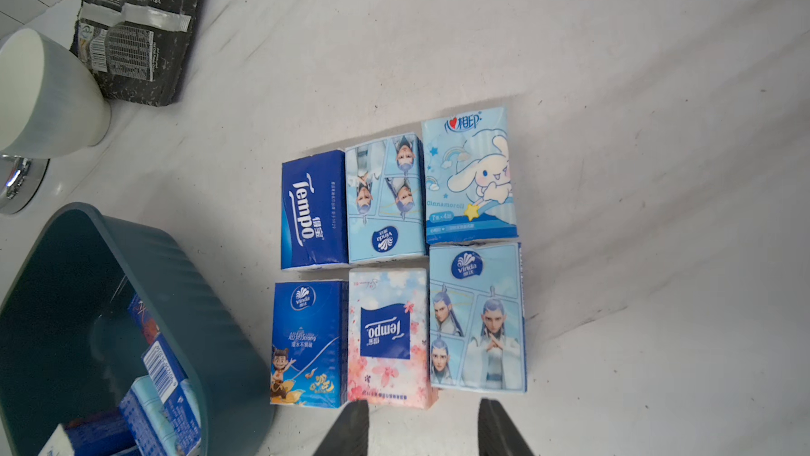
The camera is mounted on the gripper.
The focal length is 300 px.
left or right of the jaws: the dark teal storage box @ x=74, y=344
left

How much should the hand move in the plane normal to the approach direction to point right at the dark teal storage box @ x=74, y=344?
12.8 inches left and 4.6 inches down

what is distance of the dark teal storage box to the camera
11.1 inches

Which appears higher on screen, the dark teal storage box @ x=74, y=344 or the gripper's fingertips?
the dark teal storage box @ x=74, y=344

